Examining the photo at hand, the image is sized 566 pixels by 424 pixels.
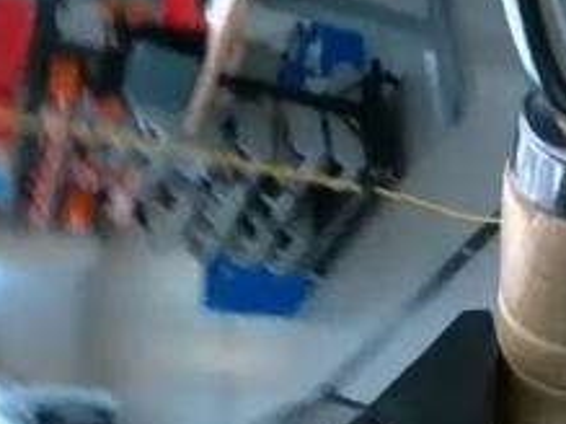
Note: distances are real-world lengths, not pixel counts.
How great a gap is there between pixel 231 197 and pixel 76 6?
2.624ft

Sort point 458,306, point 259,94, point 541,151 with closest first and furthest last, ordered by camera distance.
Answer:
1. point 541,151
2. point 458,306
3. point 259,94

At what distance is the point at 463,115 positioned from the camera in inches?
101.99

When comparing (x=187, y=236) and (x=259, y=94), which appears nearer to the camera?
(x=259, y=94)

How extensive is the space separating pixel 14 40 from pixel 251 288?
4.879 feet

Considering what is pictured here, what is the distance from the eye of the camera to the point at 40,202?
323.6 centimetres

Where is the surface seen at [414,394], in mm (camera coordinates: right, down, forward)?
(13, 17, 80)

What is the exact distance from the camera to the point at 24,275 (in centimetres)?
501.0

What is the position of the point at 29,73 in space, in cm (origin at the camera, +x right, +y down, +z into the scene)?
(-71.3, -40.5, 269.2)

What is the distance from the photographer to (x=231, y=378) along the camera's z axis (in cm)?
450.7

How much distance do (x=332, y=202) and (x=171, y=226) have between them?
1.982ft

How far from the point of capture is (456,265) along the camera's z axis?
2.490 metres

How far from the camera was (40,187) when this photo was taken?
10.340 feet

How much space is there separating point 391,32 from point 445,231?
706mm

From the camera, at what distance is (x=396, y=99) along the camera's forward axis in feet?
10.331

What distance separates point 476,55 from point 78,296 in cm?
319.3

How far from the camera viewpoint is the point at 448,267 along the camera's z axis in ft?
8.290

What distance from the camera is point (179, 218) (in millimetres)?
3269

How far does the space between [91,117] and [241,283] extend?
121.3 centimetres

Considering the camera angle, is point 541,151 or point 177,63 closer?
point 541,151

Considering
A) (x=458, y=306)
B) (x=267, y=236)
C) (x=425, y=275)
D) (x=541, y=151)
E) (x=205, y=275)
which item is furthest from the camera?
(x=205, y=275)

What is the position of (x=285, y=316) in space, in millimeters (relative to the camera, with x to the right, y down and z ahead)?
(29, 486, 3998)

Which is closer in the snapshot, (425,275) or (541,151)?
(541,151)
